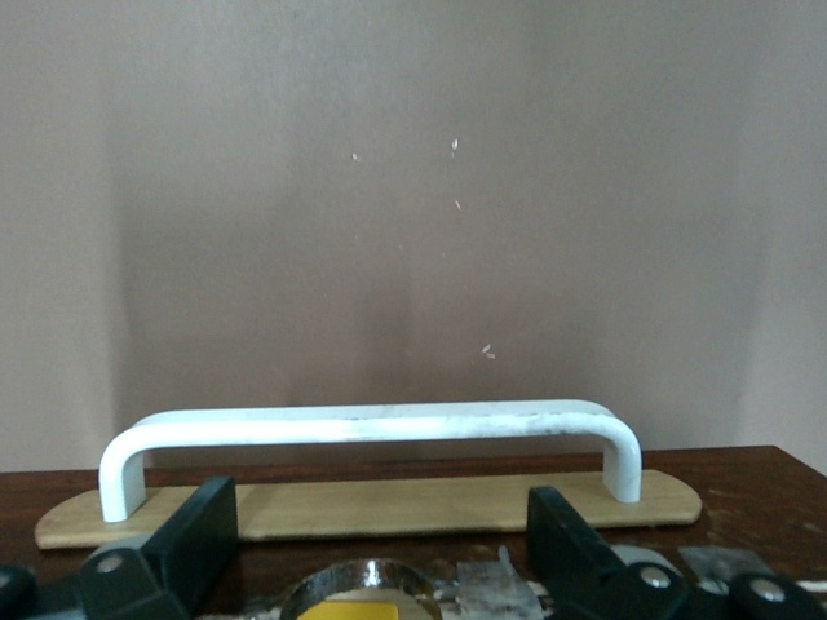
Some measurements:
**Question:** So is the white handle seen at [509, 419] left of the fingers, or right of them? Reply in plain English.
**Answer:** Measured against the claw, the white handle seen at [509, 419] lies right.

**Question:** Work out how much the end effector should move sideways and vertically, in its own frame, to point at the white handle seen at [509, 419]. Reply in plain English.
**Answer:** To line the gripper up with the white handle seen at [509, 419] in its own frame, it should move 0.042 m right and 0.026 m up.

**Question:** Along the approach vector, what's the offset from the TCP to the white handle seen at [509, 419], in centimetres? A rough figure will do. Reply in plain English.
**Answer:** Along the tool axis, the white handle seen at [509, 419] sits beyond the tool tip by 1 centimetre.

